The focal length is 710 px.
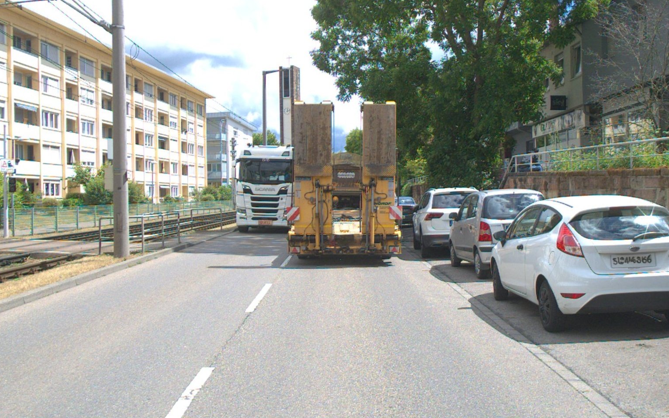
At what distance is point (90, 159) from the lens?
64429 millimetres

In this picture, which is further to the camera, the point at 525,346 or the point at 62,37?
the point at 62,37

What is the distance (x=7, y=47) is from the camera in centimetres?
5162

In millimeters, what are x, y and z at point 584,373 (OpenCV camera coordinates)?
(2216, 1387, 6243)

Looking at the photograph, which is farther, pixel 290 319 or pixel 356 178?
pixel 356 178

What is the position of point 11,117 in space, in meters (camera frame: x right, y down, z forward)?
(-23.45, -6.33, 51.95)

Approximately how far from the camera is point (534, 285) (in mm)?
8713

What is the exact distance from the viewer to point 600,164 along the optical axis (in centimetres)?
1339

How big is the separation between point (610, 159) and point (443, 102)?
480 inches

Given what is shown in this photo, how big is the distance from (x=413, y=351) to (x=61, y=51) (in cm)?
5885

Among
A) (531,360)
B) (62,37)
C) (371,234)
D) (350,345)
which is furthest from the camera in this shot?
(62,37)

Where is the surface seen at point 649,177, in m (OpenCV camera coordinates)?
(4.93, -0.47, 10.97)

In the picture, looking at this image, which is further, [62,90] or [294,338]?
[62,90]

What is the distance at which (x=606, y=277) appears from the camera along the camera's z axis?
7456 millimetres

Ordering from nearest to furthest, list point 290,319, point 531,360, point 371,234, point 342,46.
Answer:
point 531,360 → point 290,319 → point 371,234 → point 342,46

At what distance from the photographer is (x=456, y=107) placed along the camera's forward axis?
24.9 meters

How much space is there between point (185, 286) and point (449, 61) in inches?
595

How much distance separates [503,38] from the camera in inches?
983

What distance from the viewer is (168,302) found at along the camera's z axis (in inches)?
408

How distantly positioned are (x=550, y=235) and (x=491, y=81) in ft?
55.1

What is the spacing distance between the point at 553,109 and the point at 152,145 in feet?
192

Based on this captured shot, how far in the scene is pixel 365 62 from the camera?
30.7 metres

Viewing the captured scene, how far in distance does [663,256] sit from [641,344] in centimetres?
90
